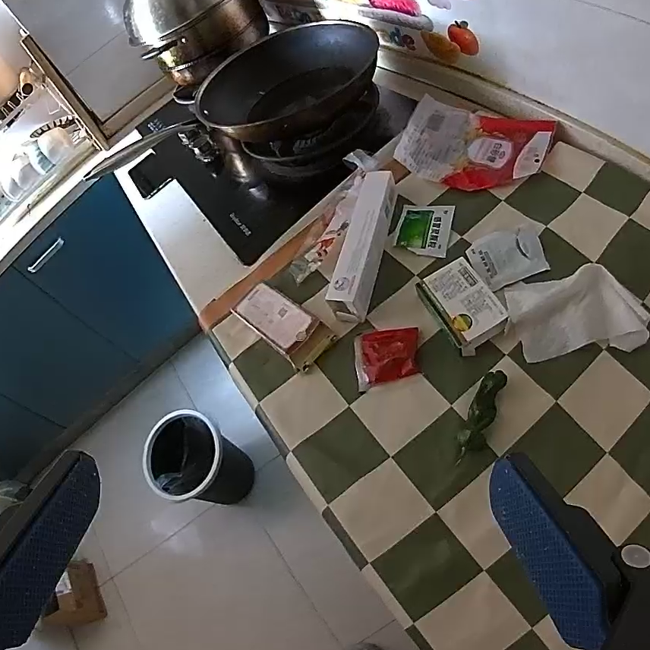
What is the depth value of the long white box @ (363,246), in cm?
57
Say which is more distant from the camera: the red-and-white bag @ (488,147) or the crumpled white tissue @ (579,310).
red-and-white bag
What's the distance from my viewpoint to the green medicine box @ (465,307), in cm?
50
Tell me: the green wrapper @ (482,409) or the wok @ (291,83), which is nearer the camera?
green wrapper
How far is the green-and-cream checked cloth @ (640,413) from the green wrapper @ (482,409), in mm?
169
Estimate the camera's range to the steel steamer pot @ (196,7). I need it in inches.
32
